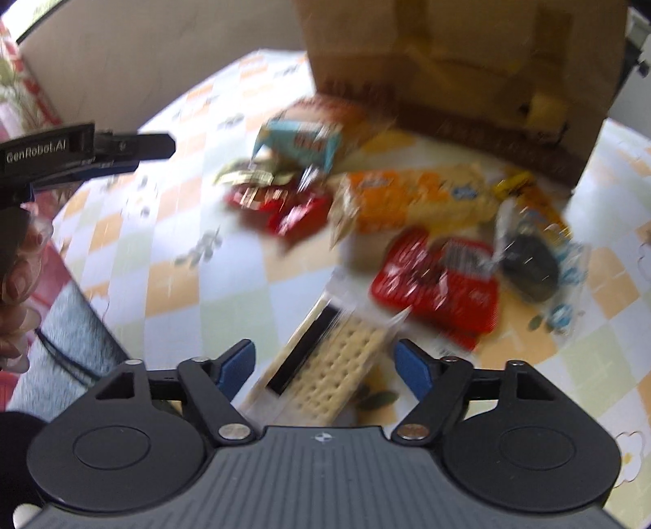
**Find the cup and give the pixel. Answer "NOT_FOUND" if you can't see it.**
NOT_FOUND

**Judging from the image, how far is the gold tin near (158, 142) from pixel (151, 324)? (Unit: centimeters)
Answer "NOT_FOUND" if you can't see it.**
NOT_FOUND

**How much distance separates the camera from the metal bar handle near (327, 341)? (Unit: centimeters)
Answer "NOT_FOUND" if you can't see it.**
NOT_FOUND

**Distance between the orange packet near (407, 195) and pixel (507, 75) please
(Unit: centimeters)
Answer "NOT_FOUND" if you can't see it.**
~13.8 centimeters

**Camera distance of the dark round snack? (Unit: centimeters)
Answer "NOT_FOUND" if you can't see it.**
~17.3 centimeters

